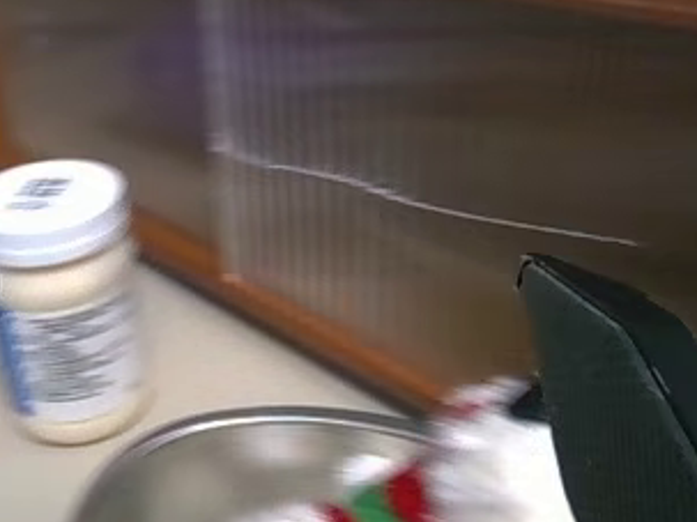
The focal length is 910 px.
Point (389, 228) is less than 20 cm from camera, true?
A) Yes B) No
B
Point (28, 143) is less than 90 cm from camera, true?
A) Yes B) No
A
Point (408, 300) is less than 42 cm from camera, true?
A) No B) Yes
B
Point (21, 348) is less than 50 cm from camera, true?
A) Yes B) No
A
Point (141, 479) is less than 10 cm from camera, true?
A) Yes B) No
B
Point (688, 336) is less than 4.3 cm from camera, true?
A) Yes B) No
B
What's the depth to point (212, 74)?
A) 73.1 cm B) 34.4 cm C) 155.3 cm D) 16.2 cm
B
